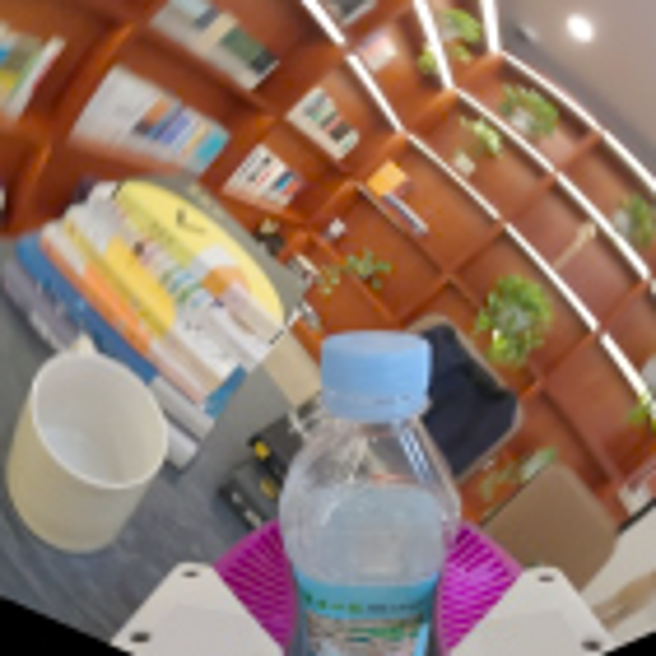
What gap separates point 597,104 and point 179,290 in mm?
2508

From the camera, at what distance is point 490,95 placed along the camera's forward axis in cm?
207.9

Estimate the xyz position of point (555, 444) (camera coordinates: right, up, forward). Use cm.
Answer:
(130.4, -66.7, 201.2)

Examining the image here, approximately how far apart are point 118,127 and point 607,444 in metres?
2.83

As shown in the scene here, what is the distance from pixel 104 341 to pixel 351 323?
7.075 ft

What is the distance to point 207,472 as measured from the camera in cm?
30.8

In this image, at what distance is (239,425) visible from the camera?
382 millimetres

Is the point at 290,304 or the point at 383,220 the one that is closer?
the point at 290,304

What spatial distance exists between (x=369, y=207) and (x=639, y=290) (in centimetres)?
168.0

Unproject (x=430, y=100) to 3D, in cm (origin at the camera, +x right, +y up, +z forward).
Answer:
(59.9, 143.4, 219.3)

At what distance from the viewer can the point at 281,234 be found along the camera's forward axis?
104.09 inches

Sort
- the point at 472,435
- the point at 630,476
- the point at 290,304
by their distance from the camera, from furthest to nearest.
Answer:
the point at 630,476 > the point at 472,435 > the point at 290,304

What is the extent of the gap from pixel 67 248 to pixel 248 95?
4.271 feet

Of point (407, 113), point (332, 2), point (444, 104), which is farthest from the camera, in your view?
point (407, 113)

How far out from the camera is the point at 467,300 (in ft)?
7.19

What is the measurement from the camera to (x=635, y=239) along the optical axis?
1698mm

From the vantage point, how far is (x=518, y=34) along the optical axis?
1.82m

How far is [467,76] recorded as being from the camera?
77.59 inches

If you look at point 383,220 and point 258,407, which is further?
point 383,220

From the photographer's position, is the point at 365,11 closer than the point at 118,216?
No

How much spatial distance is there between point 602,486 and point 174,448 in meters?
2.48

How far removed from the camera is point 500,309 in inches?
77.09

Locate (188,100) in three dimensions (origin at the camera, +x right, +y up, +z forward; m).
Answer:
(-0.547, 0.860, 1.294)
